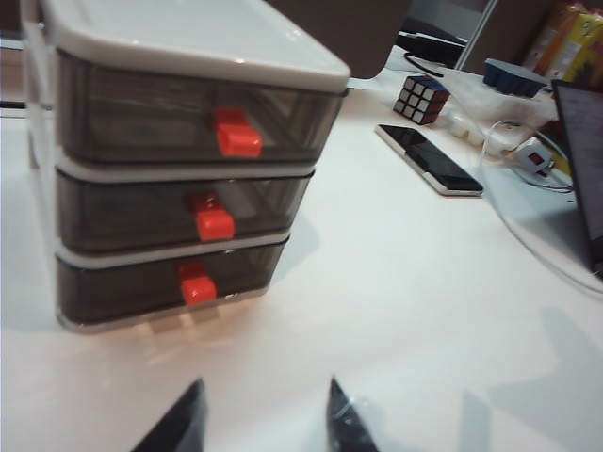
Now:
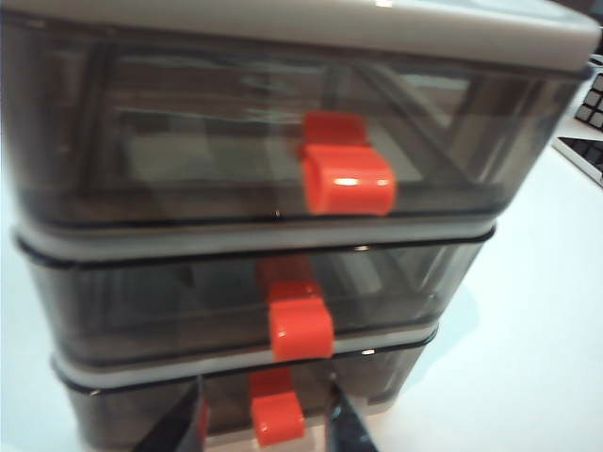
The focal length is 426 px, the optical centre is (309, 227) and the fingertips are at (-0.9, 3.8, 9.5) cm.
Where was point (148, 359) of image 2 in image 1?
[123, 249]
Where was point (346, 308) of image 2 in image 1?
[238, 219]
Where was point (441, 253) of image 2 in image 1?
[287, 186]
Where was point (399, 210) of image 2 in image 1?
[264, 159]
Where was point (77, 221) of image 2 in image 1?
[93, 160]
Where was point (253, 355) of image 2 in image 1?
[185, 248]
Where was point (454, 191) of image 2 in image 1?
[292, 150]
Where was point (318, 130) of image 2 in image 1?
[223, 116]
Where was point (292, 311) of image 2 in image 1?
[210, 215]
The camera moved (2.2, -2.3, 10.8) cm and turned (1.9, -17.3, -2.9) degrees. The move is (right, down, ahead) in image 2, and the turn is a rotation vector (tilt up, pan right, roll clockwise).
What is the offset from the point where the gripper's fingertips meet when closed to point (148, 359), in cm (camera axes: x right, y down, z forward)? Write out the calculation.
Match in image 1: (123, 249)
Lens distortion: small
With the camera's turn undone = (123, 249) rotated by (-1.9, 17.3, 2.9) degrees = (261, 255)
Disparity in x = 261 - 148 = 113 px
Pixels from centre = 261 - 309 = -48 px
Depth = (focal length * move right - pixels from centre * move ahead) / disparity = (426 * 2.2 - (-48) * 10.8) / 113 = (937.2 - (-518.4)) / 113 = 1455.6 / 113 = 12.9 cm
Right of the camera = (x - centre x) * depth / focal length = (148 - 309) * 12.9 / 426 = -4.9 cm
Down from the camera = (y - centre y) * depth / focal length = (359 - 227) * 12.9 / 426 = 4.0 cm
Offset = (right, down, depth) - fingertips = (-4.9, 4.0, 12.9) - (-0.9, 3.8, 9.5) = (-4.0, 0.2, 3.4) cm
Would the fingertips close on that exact spot? no
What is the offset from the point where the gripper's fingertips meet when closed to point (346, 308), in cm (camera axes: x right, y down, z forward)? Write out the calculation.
Match in image 1: (238, 219)
Lens distortion: small
With the camera's turn undone = (238, 219) rotated by (-1.9, 17.3, 2.9) degrees = (368, 233)
Disparity in y = 233 - 308 = -75 px
Pixels from centre = 233 - 227 = 6 px
Depth = (focal length * move down - pixels from centre * move ahead) / disparity = (426 * (-2.3) - 6 * 10.8) / (-75) = (-979.8 - 64.8) / (-75) = -1044.6 / (-75) = 13.9 cm
Right of the camera = (x - centre x) * depth / focal length = (346 - 309) * 13.9 / 426 = 1.2 cm
Down from the camera = (y - centre y) * depth / focal length = (308 - 227) * 13.9 / 426 = 2.6 cm
Offset = (right, down, depth) - fingertips = (1.2, 2.6, 13.9) - (-0.9, 3.8, 9.5) = (2.1, -1.2, 4.4) cm
Would the fingertips close on that exact spot? no
